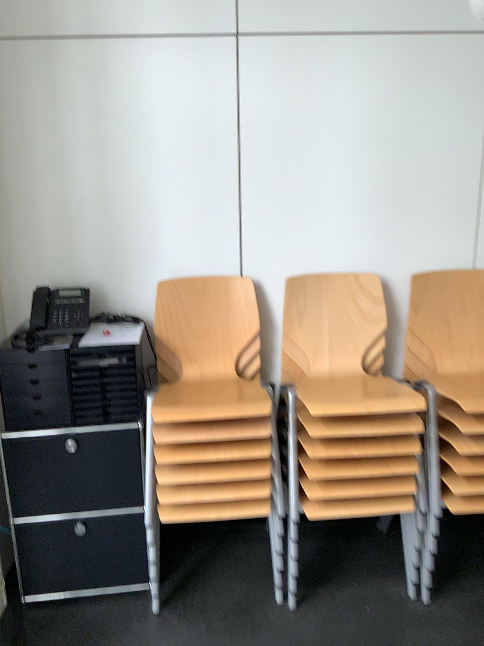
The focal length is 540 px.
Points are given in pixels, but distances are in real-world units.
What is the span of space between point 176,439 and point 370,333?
3.02 feet

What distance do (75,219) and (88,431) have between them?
86cm

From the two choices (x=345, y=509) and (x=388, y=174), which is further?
(x=388, y=174)

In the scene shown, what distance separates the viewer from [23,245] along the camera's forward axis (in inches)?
87.0

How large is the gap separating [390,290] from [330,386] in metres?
0.52

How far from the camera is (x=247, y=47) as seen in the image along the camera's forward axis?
6.76 feet

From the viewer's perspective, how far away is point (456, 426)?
6.57ft

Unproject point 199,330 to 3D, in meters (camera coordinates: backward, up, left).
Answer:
(-2.21, -0.06, 0.17)

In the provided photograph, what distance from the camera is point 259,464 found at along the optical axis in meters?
1.89

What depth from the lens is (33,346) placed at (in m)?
1.97

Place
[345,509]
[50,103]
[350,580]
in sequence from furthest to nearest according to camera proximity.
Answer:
[350,580], [50,103], [345,509]

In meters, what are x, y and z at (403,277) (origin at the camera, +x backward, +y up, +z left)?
(-2.29, 0.16, -0.69)

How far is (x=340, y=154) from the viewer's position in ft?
7.09

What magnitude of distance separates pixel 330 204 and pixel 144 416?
113 cm

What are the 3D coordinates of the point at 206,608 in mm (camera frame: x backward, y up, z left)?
(-2094, -1139, 134)

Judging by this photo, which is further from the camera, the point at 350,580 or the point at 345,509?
the point at 350,580

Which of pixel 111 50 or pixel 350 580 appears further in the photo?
pixel 350 580

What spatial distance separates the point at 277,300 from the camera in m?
2.27

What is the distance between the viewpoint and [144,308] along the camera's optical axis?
2277 mm

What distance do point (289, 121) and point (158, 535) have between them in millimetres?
1882

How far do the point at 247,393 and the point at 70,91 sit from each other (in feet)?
4.44

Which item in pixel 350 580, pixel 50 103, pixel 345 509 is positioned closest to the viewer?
pixel 345 509

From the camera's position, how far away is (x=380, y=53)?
81.9 inches
